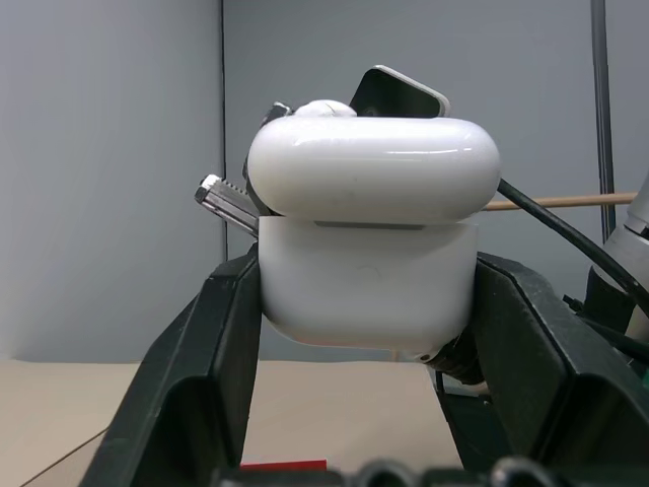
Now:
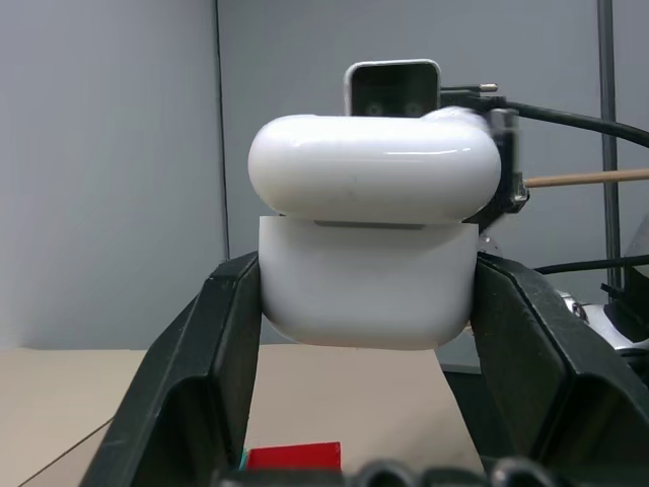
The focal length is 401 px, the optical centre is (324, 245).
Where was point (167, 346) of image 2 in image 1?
on the gripper
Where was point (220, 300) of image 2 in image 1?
on the gripper
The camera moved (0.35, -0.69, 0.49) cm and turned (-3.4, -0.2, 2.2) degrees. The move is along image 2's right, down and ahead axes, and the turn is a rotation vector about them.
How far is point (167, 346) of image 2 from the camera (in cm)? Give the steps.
Same point in image 1: it moves with the camera, so can't triangulate
Estimated depth ≈ 6.4 cm
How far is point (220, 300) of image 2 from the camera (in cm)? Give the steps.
Same point in image 1: it moves with the camera, so can't triangulate
Estimated depth ≈ 7.4 cm
